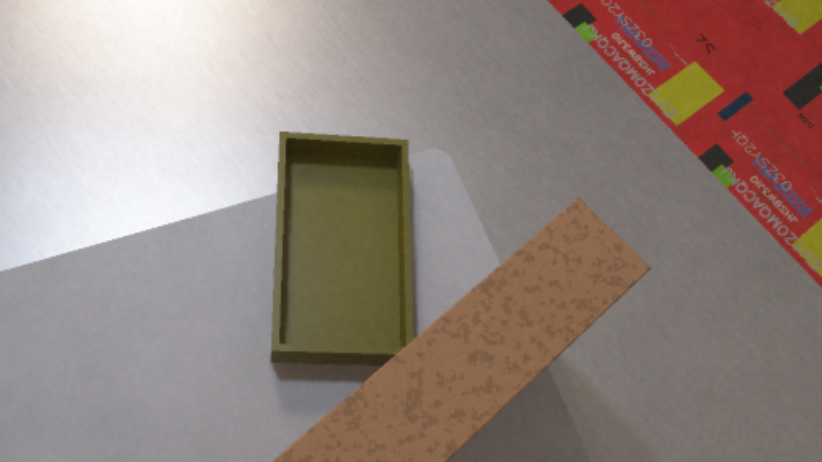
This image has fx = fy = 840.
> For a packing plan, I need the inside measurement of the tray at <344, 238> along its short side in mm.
65
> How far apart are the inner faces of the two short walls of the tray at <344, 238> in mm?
119
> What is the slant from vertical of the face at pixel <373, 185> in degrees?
90
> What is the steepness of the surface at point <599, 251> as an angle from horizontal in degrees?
0
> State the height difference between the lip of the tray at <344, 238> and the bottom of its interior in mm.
18
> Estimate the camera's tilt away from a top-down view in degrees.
27
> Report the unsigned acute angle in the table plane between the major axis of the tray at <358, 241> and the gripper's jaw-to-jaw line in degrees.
89
